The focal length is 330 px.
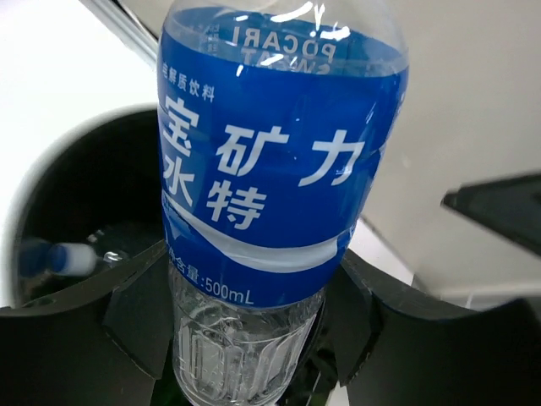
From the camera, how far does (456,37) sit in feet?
1.324

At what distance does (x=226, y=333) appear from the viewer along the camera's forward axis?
0.111 m

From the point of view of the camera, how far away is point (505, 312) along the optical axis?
0.132ft

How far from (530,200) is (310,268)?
0.477 ft

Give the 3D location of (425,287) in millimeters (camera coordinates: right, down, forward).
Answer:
(380, 190, 776)

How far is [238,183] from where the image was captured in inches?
3.00

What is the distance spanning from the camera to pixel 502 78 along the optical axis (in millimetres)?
405

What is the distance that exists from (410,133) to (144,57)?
0.476 meters

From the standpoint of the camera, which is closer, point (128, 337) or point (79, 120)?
point (128, 337)

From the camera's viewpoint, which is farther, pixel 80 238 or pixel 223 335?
pixel 80 238

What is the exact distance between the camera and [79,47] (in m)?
0.526

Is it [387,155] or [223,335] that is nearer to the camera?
[223,335]

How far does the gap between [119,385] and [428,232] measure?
0.683 meters

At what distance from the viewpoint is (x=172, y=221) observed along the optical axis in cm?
9.3

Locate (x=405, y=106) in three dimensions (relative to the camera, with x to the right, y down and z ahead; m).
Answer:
(0.215, -0.151, 0.503)

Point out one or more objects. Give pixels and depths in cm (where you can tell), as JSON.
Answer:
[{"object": "bin", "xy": [93, 182]}, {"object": "bottle", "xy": [270, 169], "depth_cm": 7.4}]

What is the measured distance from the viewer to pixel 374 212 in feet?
2.314

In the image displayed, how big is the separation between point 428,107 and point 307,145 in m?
0.490
